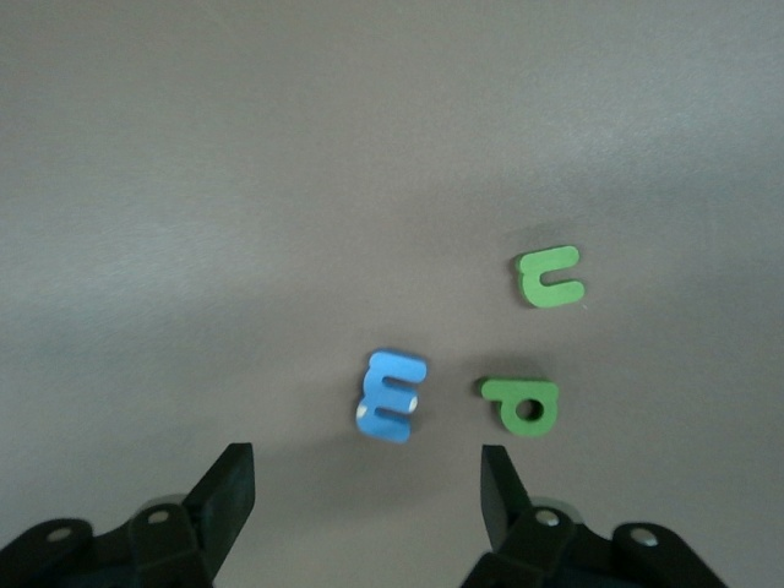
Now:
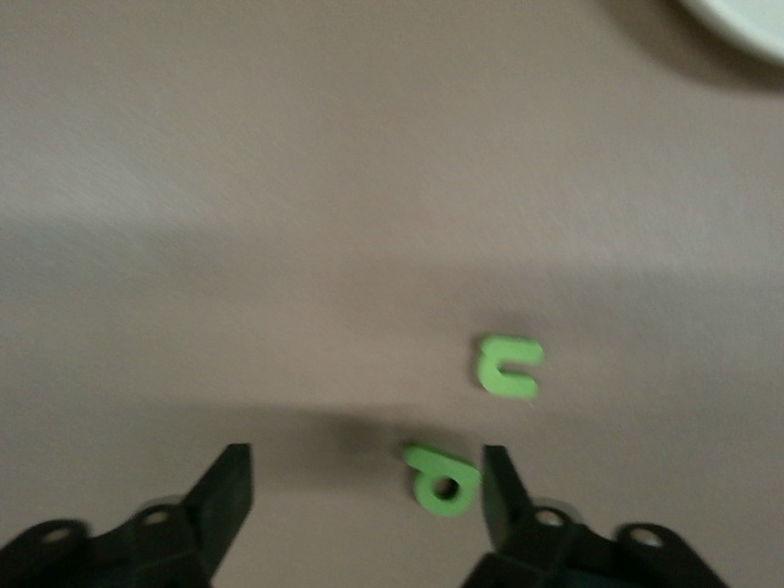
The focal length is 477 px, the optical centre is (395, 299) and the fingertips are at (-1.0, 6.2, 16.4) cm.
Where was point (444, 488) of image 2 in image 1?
[529, 410]
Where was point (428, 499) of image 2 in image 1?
[516, 424]
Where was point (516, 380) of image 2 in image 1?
[561, 287]
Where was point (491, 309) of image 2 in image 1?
[514, 226]
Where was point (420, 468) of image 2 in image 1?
[499, 399]
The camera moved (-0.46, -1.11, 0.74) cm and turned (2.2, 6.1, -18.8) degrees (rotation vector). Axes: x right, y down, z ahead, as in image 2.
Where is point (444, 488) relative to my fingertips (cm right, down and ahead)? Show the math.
Same point in image 1: (529, 410)
Lens distortion: small
Without the rotation = (529, 410) rotated by (-2.2, -6.1, 18.8) degrees = (433, 456)
Disparity in y = 456 - 488 = -32 px
Pixels from centre = 456 - 299 = 157 px
Depth = (focal length * move down - pixels from centre * move ahead) / disparity = (477 * (-1.11) - 157 * 0.74) / (-32) = (-529.47 - 116.18) / (-32) = -645.65 / (-32) = 20.2 cm
Right of the camera = (x - centre x) * depth / focal length = (444 - 395) * 20.2 / 477 = 2.1 cm
Down from the camera = (y - centre y) * depth / focal length = (488 - 299) * 20.2 / 477 = 8.0 cm
Offset = (right, down, depth) - fingertips = (2.1, 8.0, 20.2) - (-1.0, 6.2, 16.4) = (3.1, 1.8, 3.8) cm
Between the fingers? no
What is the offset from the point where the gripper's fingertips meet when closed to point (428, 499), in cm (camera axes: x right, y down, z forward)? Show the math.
Same point in image 1: (516, 424)
Lens distortion: small
Without the rotation = (516, 424) rotated by (-2.2, -6.1, 18.8) degrees = (416, 465)
Disparity in y = 465 - 499 = -34 px
Pixels from centre = 465 - 299 = 166 px
Depth = (focal length * move down - pixels from centre * move ahead) / disparity = (477 * (-1.11) - 166 * 0.74) / (-34) = (-529.47 - 122.84) / (-34) = -652.31 / (-34) = 19.2 cm
Right of the camera = (x - centre x) * depth / focal length = (428 - 395) * 19.2 / 477 = 1.3 cm
Down from the camera = (y - centre y) * depth / focal length = (499 - 299) * 19.2 / 477 = 8.1 cm
Offset = (right, down, depth) - fingertips = (1.3, 8.1, 19.2) - (-1.0, 6.2, 16.4) = (2.3, 1.9, 2.8) cm
Between the fingers? no
